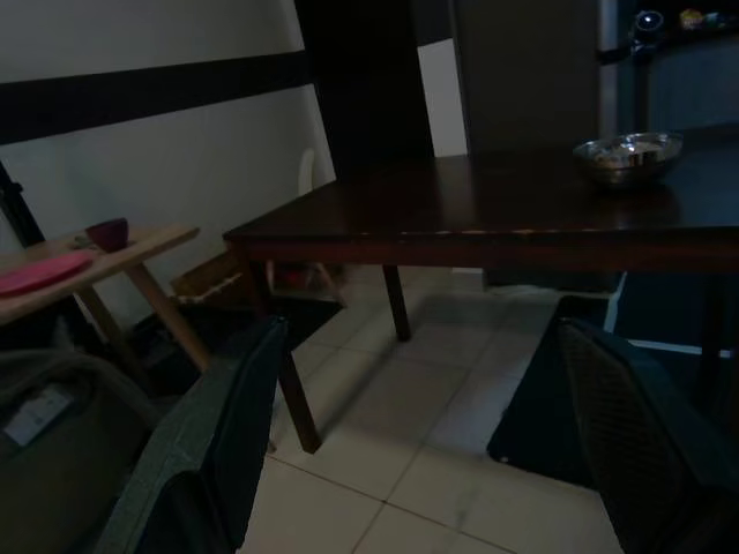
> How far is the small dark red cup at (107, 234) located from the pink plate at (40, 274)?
Close to 14.9 centimetres.
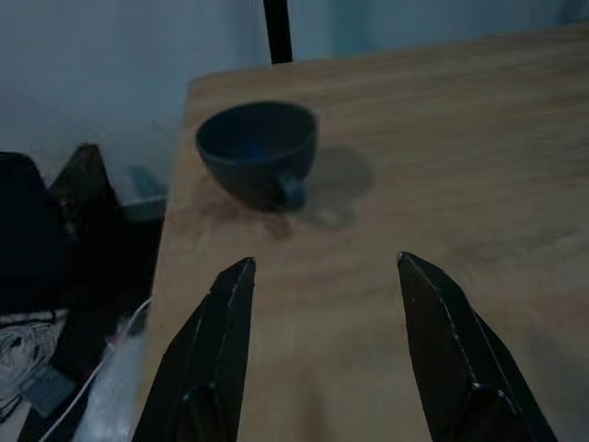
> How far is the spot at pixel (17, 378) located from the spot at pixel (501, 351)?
Close to 115.3 centimetres.
